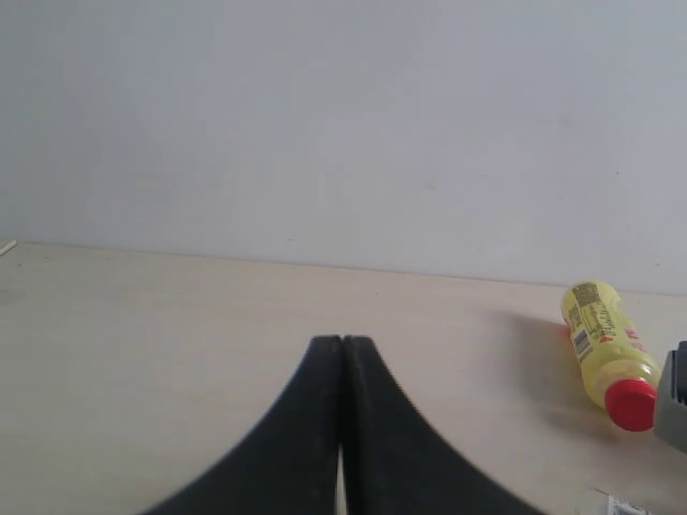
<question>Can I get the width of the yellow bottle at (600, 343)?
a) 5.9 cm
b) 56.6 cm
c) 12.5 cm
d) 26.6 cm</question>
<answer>a</answer>
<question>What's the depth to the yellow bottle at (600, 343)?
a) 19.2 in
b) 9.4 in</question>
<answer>a</answer>
